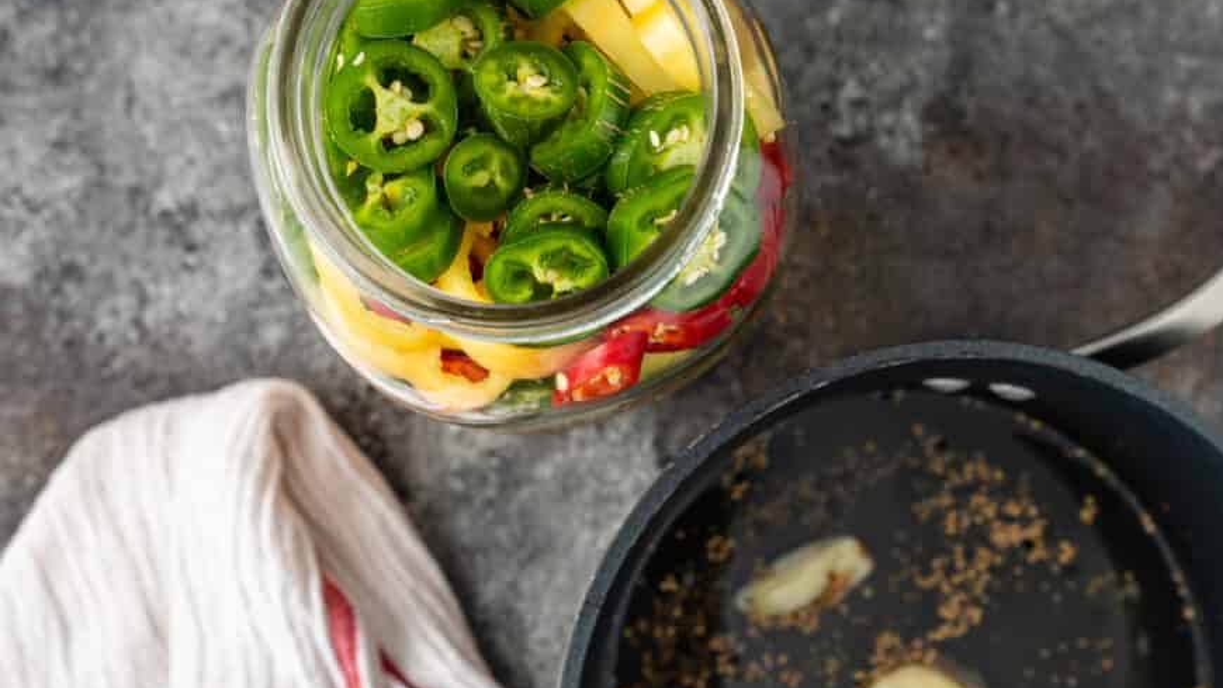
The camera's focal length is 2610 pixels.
- does the glass jar near (457, 311) sit further than 30 centimeters away from the lens
- Yes.
- Which one is more distant from the lens: the sliced garlic near (806, 578) or the pan rim near (599, 611)? Tell me briefly.
- The sliced garlic, it's more distant.
- how far away is the glass jar near (457, 311) from the sliced garlic near (806, 578)
Round it. Tell me briefly.
- About 16 centimeters.
- Camera distance of the spot at (669, 172)? Round it. Tell me briefly.
- It's about 50 centimeters away.
